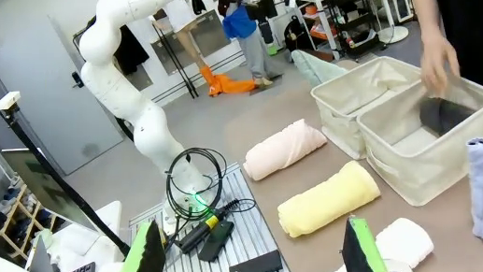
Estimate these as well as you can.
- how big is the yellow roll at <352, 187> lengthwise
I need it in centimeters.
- 22.1 cm
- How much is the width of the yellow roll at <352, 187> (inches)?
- 3.3 in
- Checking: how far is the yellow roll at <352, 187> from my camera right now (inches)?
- 27.3 in
